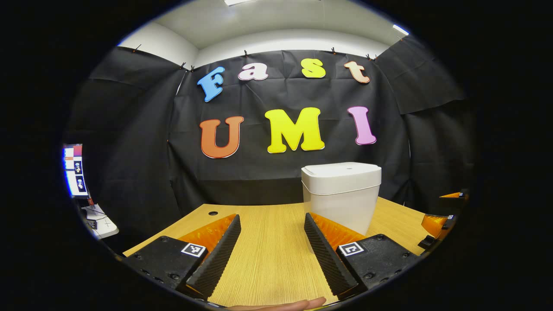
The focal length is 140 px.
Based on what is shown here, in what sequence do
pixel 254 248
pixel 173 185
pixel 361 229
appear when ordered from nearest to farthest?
1. pixel 361 229
2. pixel 254 248
3. pixel 173 185

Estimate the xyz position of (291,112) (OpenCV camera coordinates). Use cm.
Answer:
(10.1, -32.4, 81.3)

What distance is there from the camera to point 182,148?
29.93 inches

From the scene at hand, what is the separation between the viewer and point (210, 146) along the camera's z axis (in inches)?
31.08

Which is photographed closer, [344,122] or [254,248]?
[254,248]

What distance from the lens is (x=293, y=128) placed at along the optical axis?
80.9cm

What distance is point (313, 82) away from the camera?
0.805m

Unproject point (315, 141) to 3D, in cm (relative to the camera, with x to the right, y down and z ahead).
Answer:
(24.0, -11.8, 80.0)

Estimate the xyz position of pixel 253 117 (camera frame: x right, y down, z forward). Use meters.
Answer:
(-0.136, -0.290, 0.815)

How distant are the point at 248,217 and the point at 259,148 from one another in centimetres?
44.1

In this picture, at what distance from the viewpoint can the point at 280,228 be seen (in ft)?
1.563

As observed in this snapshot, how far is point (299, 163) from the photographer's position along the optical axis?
79.0cm

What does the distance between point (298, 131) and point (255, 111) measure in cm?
30.3

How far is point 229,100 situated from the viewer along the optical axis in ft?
2.668

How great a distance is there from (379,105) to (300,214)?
981mm

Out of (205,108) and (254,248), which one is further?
(205,108)

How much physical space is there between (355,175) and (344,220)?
12.7cm

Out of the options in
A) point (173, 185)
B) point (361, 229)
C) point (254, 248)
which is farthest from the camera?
point (173, 185)

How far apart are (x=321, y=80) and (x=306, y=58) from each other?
0.266 metres

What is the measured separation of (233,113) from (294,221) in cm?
77.8

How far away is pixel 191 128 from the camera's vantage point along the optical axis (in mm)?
786

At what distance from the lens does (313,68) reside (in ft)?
2.624

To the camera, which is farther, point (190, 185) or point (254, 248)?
point (190, 185)
